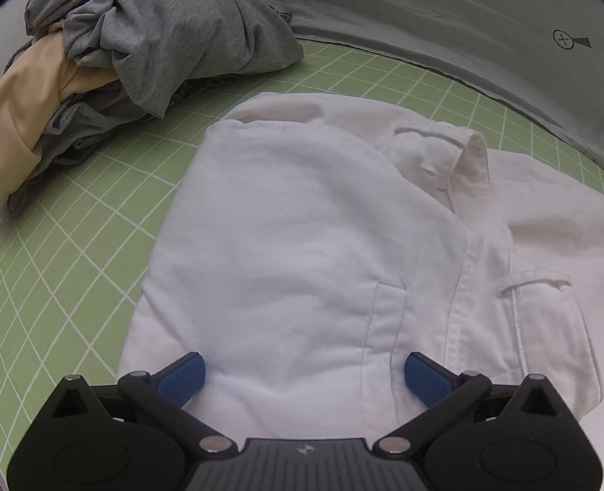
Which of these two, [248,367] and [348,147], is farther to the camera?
[348,147]

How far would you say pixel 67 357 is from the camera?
0.164 metres

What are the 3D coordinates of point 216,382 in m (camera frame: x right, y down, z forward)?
(-0.040, 0.062, 0.124)

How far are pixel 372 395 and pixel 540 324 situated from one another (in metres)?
0.096

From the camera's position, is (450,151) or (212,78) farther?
(212,78)

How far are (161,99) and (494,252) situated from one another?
291mm

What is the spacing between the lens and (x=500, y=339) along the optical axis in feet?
0.406

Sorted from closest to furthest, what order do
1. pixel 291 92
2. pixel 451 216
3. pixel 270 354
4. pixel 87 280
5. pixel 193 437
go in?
pixel 193 437, pixel 270 354, pixel 451 216, pixel 87 280, pixel 291 92

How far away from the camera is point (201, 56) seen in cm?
24.5

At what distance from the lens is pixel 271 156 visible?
160mm

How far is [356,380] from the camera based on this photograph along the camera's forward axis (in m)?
0.122

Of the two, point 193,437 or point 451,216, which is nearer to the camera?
point 193,437

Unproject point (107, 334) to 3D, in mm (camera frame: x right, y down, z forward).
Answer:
(-137, 58, 173)

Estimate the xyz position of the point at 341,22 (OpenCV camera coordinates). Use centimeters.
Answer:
(6.0, -35.8, 38.3)

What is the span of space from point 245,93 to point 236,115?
0.163m

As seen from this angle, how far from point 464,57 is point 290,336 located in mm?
426

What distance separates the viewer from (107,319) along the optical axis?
18.0 centimetres

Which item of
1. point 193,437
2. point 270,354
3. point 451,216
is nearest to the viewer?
point 193,437

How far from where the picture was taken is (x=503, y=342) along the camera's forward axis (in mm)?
122

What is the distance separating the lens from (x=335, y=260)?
139 millimetres

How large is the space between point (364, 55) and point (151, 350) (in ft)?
1.442

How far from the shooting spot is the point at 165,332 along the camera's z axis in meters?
0.141

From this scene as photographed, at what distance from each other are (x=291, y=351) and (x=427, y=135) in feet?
0.461
